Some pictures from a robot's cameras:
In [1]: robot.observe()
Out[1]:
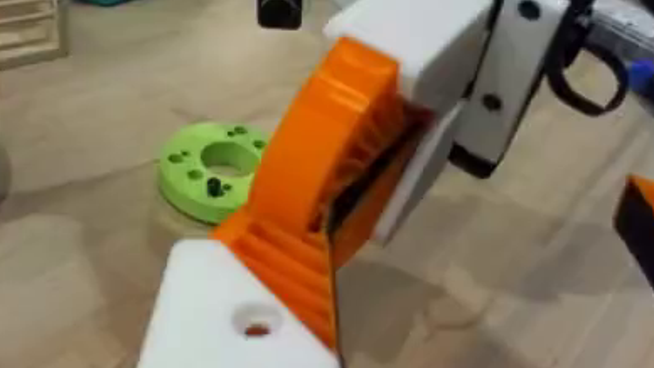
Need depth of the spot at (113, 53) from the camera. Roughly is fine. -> 20 inches
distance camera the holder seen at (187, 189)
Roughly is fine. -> 15 inches
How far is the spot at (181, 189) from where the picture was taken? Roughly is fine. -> 15 inches
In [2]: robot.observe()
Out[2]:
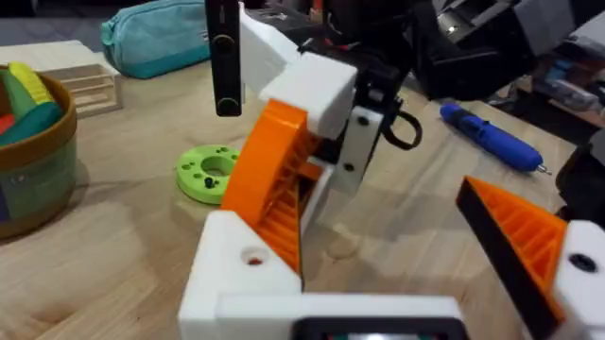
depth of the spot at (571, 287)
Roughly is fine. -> 4 inches
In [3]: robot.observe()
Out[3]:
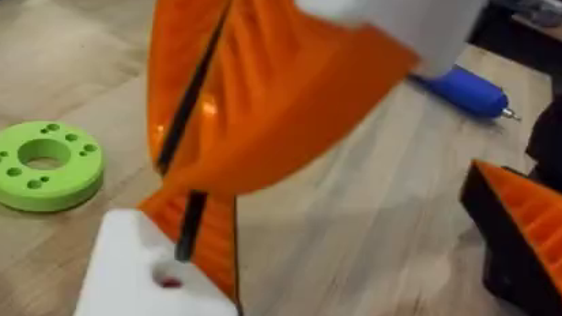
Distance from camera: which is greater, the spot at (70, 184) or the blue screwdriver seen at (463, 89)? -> the blue screwdriver seen at (463, 89)
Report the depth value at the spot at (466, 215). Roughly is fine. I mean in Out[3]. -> 20 inches
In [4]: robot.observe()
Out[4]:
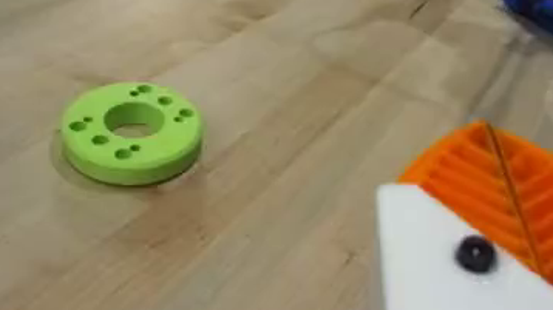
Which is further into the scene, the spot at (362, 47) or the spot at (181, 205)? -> the spot at (362, 47)
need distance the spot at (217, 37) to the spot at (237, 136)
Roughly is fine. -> 5 inches
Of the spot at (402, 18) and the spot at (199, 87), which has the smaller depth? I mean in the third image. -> the spot at (402, 18)
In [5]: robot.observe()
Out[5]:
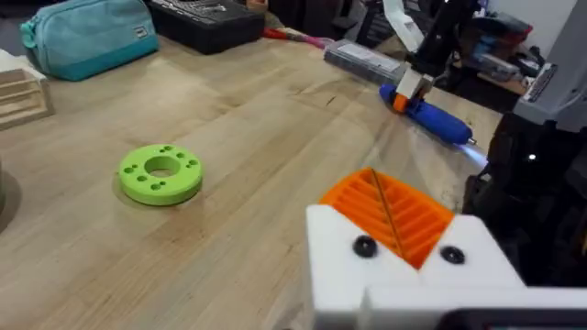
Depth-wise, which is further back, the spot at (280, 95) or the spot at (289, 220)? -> the spot at (280, 95)
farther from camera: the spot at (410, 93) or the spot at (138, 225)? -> the spot at (410, 93)
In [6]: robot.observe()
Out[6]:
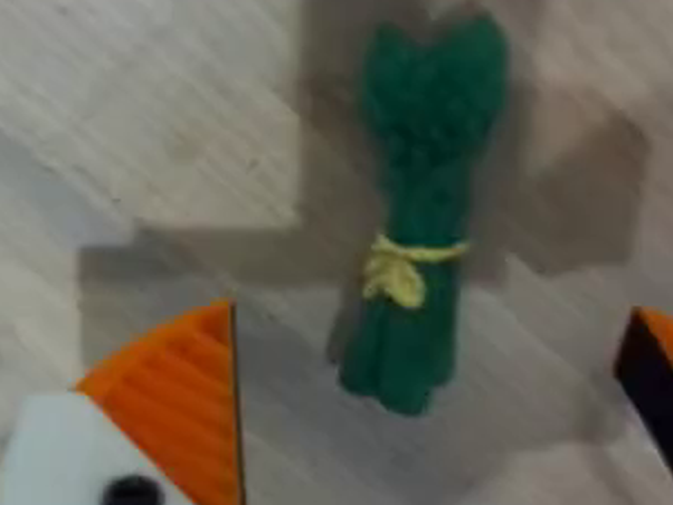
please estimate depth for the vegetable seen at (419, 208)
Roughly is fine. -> 8 inches
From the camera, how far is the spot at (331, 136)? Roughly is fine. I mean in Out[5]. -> 22 inches
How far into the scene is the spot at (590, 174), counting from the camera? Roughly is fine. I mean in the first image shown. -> 21 inches
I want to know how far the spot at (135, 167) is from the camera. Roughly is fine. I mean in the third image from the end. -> 14 inches
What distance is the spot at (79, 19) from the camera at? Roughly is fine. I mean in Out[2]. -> 51 inches
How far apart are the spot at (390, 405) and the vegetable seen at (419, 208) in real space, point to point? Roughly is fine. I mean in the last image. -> 2 inches
